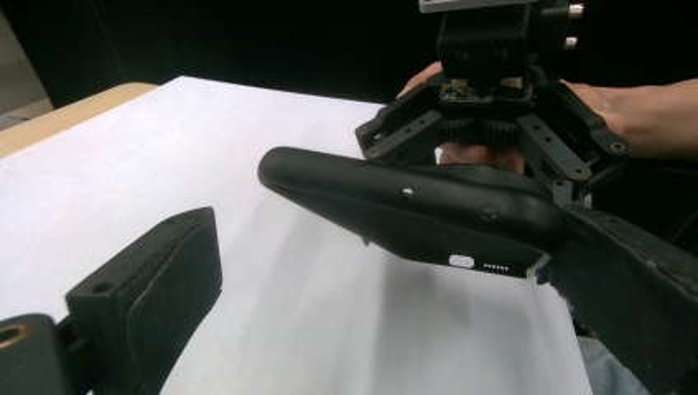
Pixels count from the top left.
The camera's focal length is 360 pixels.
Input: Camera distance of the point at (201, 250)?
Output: That's 84 mm.
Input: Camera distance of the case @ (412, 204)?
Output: That's 91 mm.
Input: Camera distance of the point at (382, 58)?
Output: That's 873 mm.
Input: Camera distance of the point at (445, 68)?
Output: That's 191 mm.
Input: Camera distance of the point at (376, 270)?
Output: That's 254 mm.
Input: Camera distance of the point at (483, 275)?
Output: That's 254 mm.
